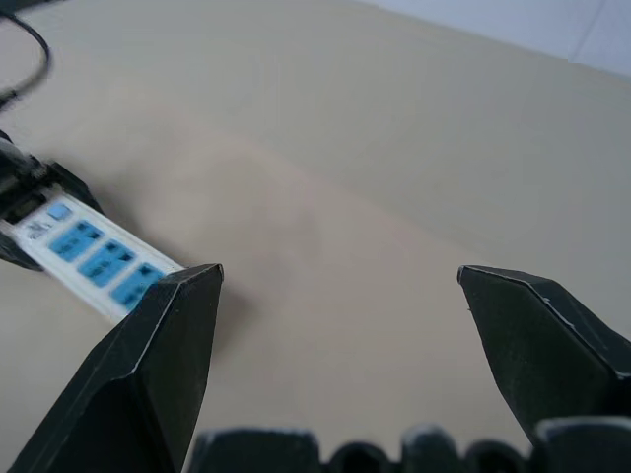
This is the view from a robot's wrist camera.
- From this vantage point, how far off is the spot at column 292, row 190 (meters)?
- roughly 0.400 m
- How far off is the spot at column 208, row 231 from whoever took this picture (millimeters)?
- roughly 368 mm
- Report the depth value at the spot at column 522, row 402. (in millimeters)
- roughly 76 mm
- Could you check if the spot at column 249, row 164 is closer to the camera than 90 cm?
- yes
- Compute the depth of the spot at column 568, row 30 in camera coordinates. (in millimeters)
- roughly 496 mm
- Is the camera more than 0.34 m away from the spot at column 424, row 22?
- yes
